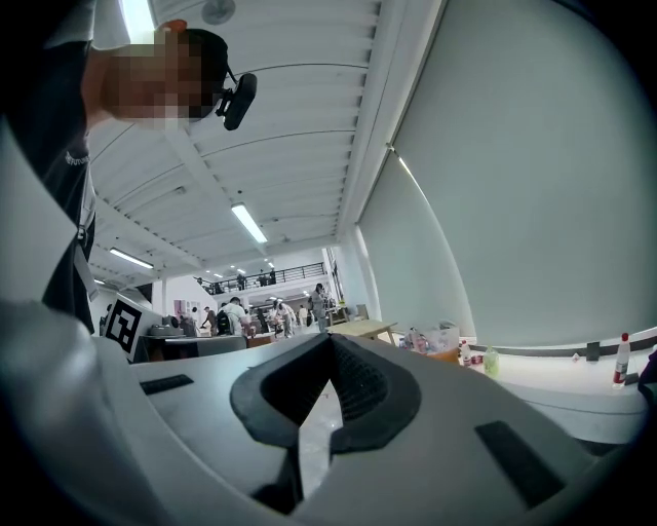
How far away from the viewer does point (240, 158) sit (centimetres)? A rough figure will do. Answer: 153cm
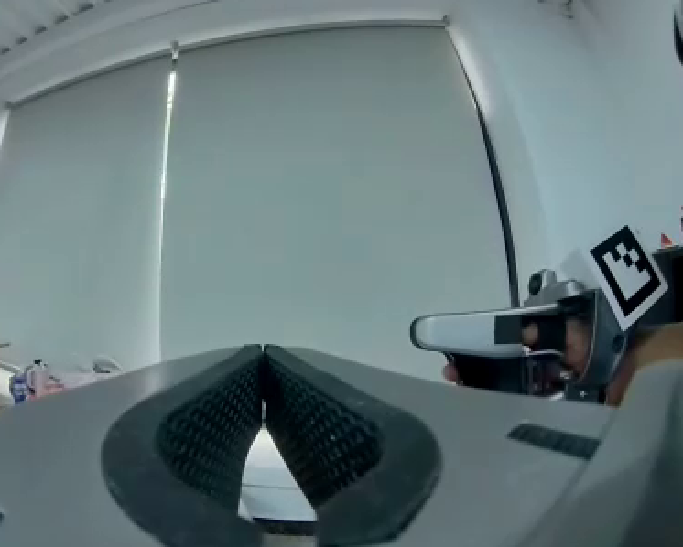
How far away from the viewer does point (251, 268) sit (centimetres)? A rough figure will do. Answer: 121cm
